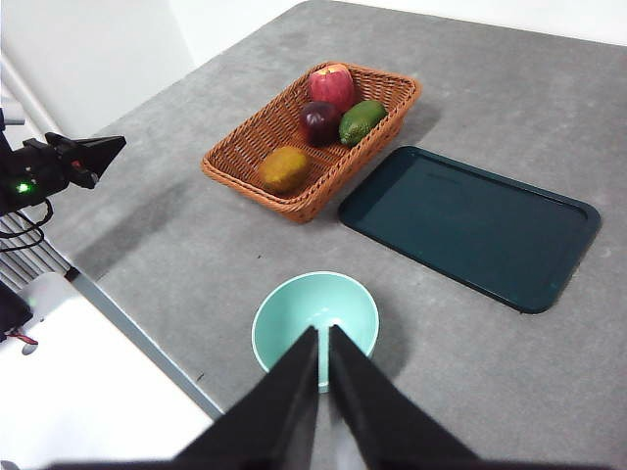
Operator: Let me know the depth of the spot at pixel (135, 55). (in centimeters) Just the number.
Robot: 138.1
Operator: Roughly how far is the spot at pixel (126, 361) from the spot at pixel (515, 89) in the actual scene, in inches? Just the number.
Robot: 25.4
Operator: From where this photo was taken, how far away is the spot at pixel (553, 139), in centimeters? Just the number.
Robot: 58.5
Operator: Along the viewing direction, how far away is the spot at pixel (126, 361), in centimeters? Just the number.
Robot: 48.4
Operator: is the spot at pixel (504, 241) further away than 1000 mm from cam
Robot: no
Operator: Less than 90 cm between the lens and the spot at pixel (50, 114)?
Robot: no
